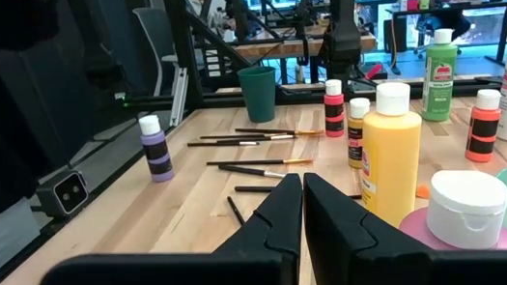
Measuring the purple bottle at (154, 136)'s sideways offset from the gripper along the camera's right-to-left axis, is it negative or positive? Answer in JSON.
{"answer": "positive"}
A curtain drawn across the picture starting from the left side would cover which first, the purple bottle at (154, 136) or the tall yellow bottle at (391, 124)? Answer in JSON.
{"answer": "the purple bottle"}
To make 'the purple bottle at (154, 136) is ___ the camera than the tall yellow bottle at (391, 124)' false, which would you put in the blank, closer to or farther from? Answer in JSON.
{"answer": "closer to"}
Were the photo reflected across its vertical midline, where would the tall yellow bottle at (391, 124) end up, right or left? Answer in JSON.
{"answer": "left"}
